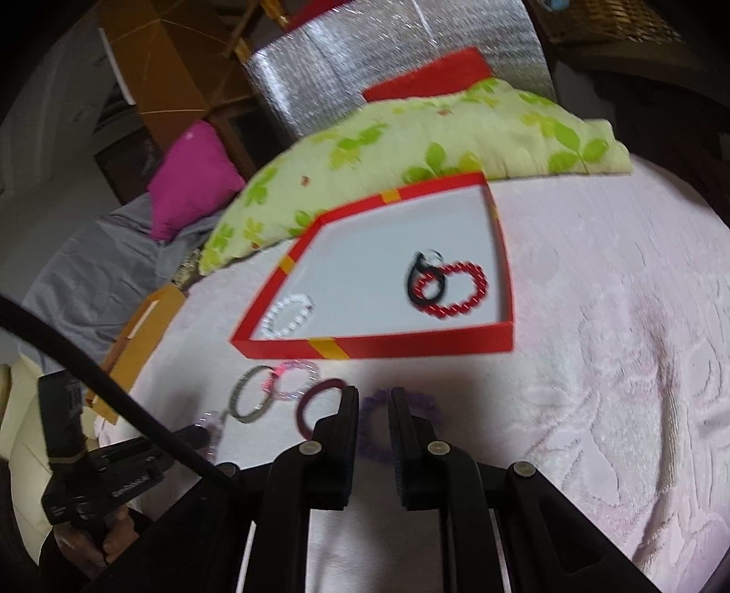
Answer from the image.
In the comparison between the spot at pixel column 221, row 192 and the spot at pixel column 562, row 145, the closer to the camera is the spot at pixel column 562, row 145.
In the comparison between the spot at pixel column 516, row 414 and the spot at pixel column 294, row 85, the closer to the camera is the spot at pixel column 516, row 414.
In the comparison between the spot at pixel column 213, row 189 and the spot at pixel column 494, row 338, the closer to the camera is the spot at pixel column 494, row 338.
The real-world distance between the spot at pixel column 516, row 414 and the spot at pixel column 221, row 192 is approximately 0.928 metres.
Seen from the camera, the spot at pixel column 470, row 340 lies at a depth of 0.174 metres.
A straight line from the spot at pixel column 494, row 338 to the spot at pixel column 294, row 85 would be 1.116 metres long.
